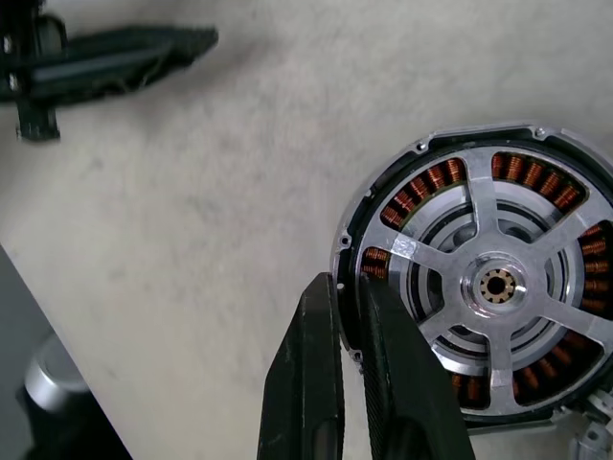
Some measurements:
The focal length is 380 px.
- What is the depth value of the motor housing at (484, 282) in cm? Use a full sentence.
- The camera sees the motor housing at (484, 282) at a depth of 9.2 centimeters.
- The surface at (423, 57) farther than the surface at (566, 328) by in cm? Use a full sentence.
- The depth of the surface at (423, 57) exceeds that of the surface at (566, 328) by 4.6 centimeters.
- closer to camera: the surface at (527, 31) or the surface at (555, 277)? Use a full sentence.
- Between the surface at (527, 31) and the surface at (555, 277), the lens is nearest to the surface at (555, 277).
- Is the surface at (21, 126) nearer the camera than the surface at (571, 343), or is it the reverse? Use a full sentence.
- From the camera's viewpoint, the closer of the surface at (21, 126) and the surface at (571, 343) is the surface at (571, 343).
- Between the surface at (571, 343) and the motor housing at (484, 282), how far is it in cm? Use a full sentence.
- Taking depth into account, the motor housing at (484, 282) and the surface at (571, 343) are 2.7 centimeters apart.
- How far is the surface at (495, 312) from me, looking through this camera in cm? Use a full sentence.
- From the lens, the surface at (495, 312) is about 9.2 centimeters away.
